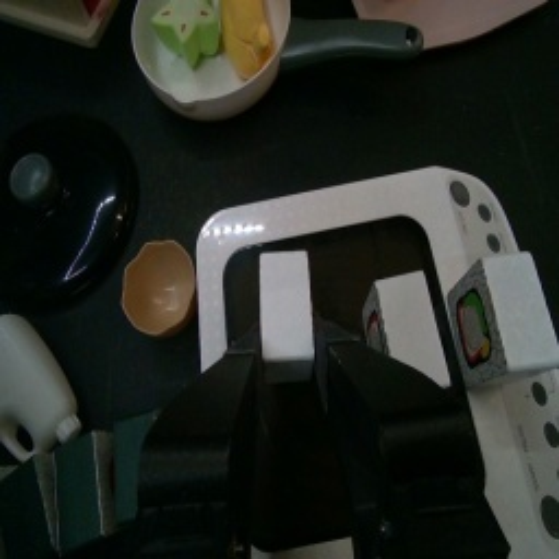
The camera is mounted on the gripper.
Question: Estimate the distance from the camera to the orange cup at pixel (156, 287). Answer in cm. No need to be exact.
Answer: Maybe 21cm.

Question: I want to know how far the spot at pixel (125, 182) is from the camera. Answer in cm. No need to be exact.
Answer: The spot at pixel (125, 182) sits about 24cm away.

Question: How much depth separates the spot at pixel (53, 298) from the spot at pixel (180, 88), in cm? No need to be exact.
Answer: That's about 4cm.

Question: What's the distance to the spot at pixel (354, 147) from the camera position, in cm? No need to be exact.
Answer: 25cm from the camera.

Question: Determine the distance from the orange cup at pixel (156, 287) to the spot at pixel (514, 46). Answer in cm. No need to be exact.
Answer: Looks like 30cm.

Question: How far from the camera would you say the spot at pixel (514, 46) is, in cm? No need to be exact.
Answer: That's 26cm.

